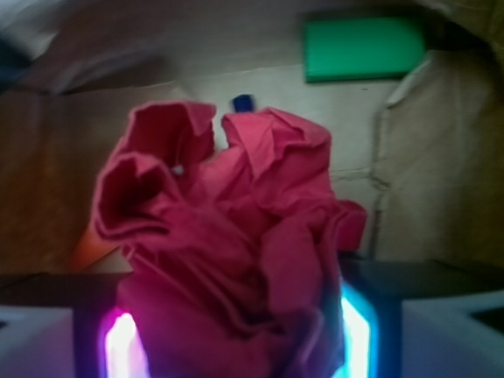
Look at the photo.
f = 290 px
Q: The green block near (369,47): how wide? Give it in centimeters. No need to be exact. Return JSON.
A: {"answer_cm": 3}
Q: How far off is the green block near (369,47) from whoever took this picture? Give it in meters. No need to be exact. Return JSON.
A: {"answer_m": 0.14}
